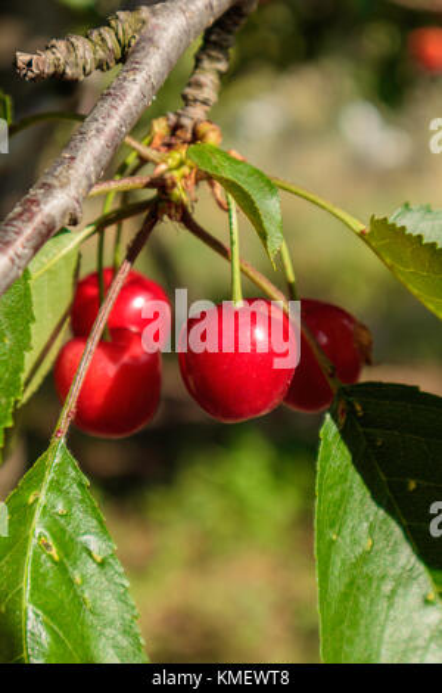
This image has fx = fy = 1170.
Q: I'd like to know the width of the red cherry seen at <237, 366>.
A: 0.8 inches.
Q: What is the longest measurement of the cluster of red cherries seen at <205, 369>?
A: 2.4 inches.
